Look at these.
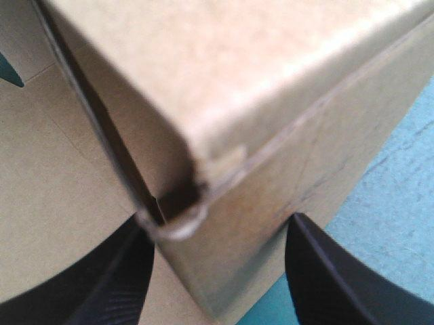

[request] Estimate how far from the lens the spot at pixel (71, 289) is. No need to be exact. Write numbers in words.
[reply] seventy-one millimetres
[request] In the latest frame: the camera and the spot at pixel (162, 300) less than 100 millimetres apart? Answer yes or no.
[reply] no
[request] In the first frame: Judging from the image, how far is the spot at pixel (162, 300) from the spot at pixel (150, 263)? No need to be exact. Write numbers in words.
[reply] one hundred twenty-two millimetres
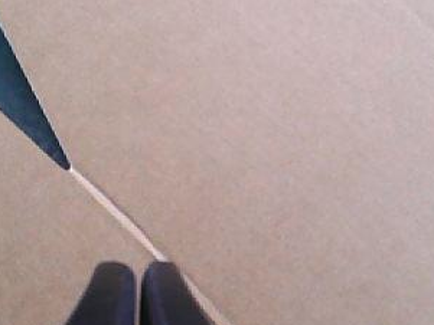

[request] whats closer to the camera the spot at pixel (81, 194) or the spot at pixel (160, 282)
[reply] the spot at pixel (160, 282)
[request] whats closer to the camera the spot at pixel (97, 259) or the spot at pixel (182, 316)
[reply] the spot at pixel (182, 316)
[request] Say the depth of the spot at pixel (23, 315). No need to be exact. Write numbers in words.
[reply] two hundred eighty-one millimetres
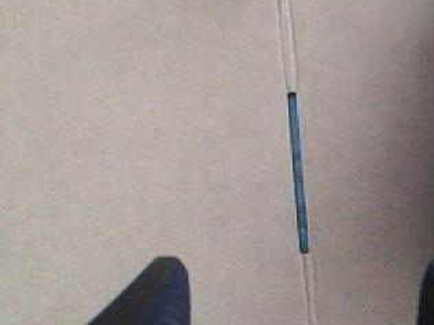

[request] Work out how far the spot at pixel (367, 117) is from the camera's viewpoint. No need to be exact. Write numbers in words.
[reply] two hundred forty-nine millimetres
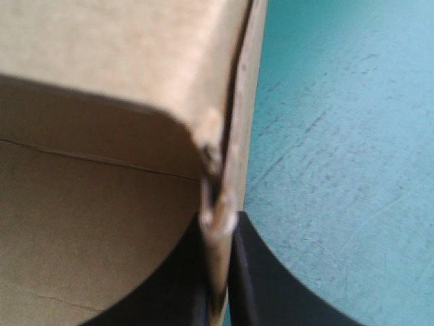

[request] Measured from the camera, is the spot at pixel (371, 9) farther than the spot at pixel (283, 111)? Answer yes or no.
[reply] yes
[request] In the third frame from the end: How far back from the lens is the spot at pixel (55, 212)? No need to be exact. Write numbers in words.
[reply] two hundred ninety-one millimetres
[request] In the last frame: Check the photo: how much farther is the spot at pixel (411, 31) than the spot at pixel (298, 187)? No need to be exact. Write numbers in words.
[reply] fifty-seven millimetres
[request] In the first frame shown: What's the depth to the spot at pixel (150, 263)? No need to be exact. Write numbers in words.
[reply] one hundred fifteen millimetres
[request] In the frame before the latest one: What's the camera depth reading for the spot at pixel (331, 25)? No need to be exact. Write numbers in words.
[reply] two hundred fifty-four millimetres
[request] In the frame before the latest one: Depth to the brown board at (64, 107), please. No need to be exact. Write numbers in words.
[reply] two hundred seventy-seven millimetres
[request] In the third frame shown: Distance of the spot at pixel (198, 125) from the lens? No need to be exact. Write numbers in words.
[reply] two hundred sixty-four millimetres
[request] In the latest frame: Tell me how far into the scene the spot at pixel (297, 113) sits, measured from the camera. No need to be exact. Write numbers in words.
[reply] two hundred seventy-seven millimetres
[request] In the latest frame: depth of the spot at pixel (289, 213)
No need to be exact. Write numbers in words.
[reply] two hundred forty-two millimetres
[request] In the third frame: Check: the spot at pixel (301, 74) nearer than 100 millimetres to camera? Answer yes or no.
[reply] no
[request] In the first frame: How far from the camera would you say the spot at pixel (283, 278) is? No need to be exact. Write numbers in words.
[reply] two hundred sixteen millimetres
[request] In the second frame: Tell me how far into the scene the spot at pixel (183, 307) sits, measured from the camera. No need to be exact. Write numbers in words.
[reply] one hundred three millimetres
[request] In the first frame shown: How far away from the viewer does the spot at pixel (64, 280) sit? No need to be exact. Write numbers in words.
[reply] seventy-five millimetres
